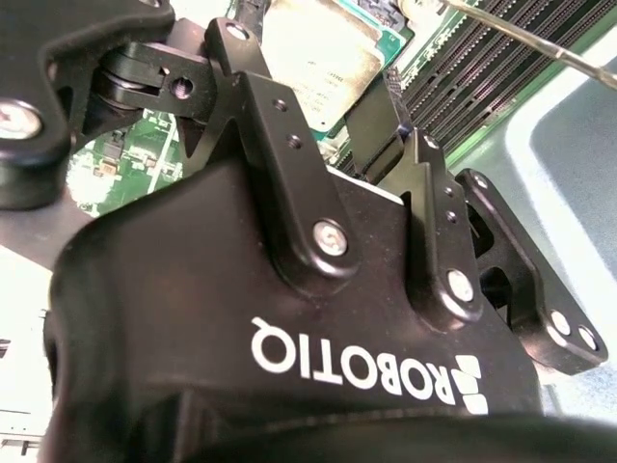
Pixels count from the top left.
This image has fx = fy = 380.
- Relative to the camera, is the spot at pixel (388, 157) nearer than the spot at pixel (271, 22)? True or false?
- False
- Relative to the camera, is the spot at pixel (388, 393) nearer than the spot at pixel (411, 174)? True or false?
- True
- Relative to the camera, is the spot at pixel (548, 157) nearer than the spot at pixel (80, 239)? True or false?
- False
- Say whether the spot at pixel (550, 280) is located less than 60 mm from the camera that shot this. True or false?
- False
